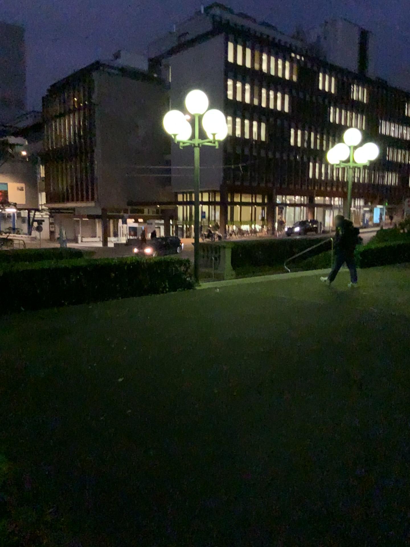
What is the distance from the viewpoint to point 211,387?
4242 millimetres

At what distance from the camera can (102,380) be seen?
439 centimetres

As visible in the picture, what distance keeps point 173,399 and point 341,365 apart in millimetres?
1974

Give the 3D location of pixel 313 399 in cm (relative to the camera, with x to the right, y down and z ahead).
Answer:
(96, 115, 396)

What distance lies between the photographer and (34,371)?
15.1 ft

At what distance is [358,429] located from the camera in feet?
11.2

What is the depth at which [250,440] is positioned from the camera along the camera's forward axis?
323cm

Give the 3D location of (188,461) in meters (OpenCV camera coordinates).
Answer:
(-0.11, 1.27, 2.96)

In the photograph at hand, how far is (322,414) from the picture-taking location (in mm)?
3656

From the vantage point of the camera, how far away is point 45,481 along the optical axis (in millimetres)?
2740

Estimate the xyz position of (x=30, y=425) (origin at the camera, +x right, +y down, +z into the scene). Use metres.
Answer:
(-1.34, 1.21, 3.48)

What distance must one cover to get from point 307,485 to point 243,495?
0.40m

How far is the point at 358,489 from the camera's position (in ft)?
8.74

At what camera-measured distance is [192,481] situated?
9.02 ft
